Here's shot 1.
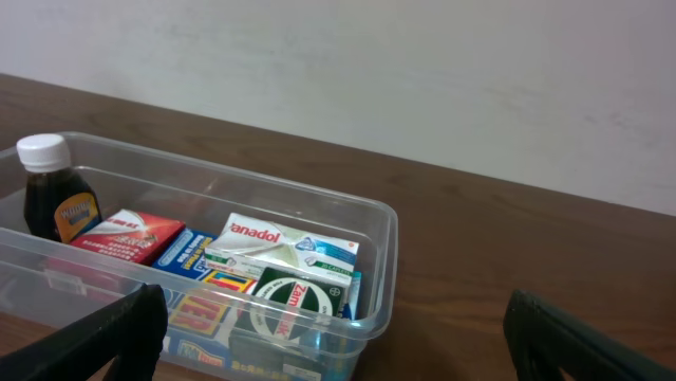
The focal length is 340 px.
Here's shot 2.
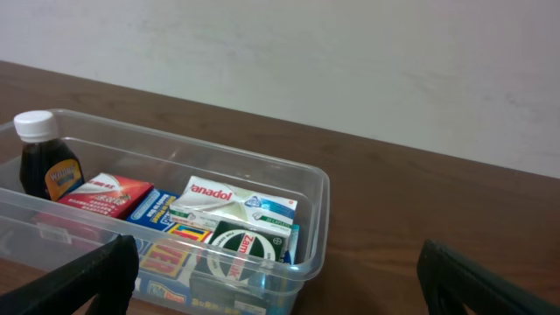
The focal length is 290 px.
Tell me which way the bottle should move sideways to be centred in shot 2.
Right.
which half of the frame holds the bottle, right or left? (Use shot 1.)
Left.
